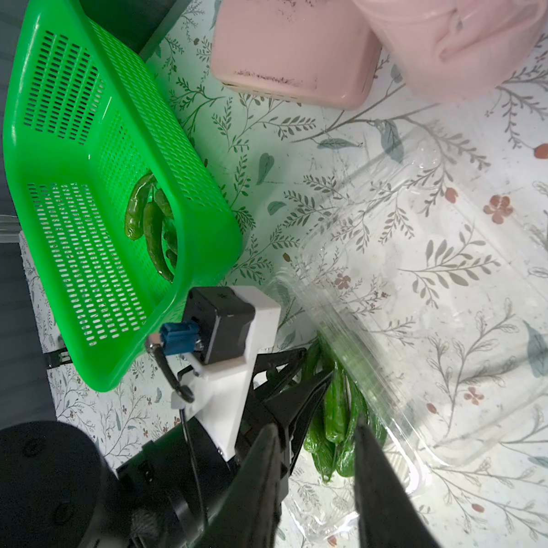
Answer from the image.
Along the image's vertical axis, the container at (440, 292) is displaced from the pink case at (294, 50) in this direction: down.
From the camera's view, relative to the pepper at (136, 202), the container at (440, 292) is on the right.
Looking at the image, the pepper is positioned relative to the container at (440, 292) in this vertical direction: up.
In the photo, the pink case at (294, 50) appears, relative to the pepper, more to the right.
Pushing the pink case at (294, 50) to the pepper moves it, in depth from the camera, farther
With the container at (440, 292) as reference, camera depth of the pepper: farther.
